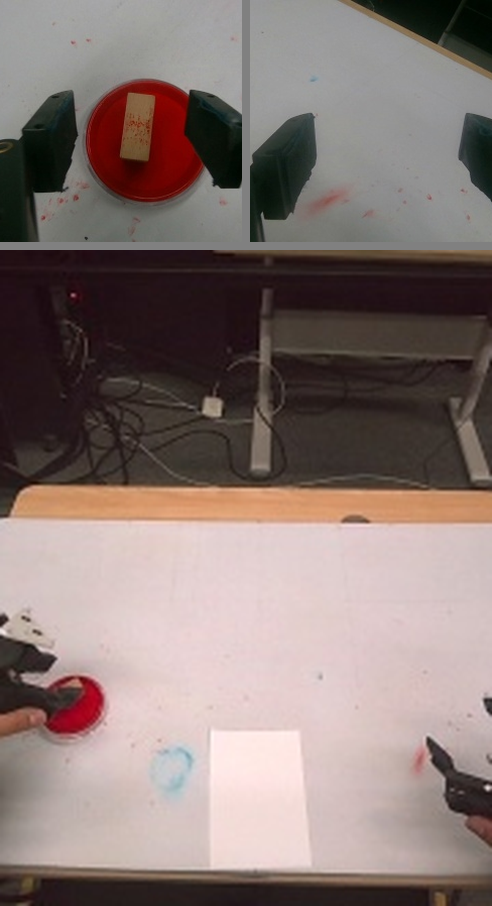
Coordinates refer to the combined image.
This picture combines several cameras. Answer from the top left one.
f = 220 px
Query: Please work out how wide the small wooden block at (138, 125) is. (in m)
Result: Approximately 0.015 meters.
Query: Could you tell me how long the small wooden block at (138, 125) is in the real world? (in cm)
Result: Roughly 3.5 centimeters.
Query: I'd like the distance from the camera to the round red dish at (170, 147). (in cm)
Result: Roughly 13.5 centimeters.
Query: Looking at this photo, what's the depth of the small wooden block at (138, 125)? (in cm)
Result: I'd estimate 11.4 centimeters.
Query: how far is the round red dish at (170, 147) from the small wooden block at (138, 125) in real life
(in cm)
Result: Estimated: 3.3 centimeters.
